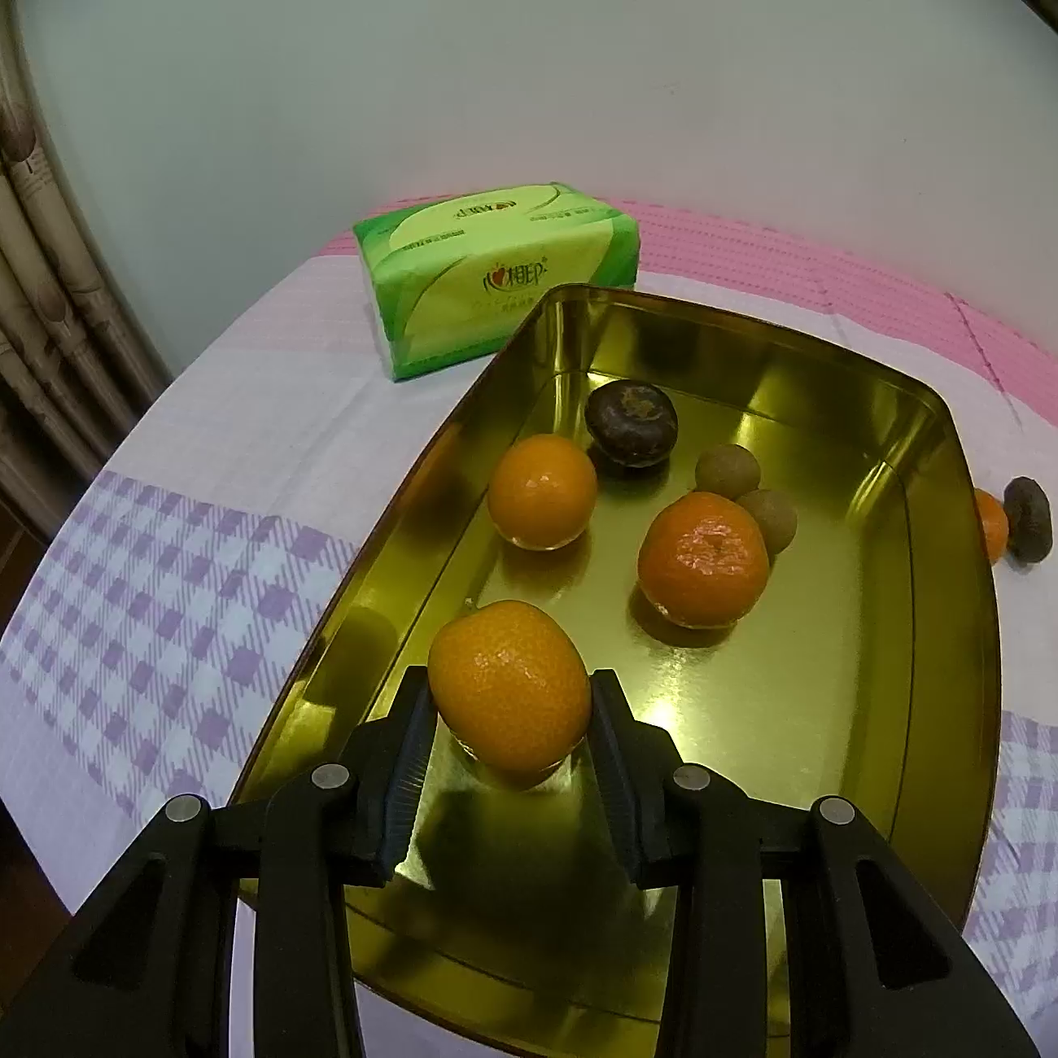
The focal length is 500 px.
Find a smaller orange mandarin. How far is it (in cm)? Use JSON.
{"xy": [544, 491], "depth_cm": 15.5}
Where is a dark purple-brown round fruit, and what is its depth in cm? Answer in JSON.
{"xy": [629, 423], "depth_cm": 17.9}
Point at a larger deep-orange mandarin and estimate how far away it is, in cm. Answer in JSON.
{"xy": [705, 558], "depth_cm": 13.5}
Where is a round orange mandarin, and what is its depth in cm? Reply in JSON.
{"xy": [510, 686], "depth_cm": 10.6}
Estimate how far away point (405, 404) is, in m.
0.230
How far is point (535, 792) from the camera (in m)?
0.134
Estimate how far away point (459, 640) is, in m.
0.113
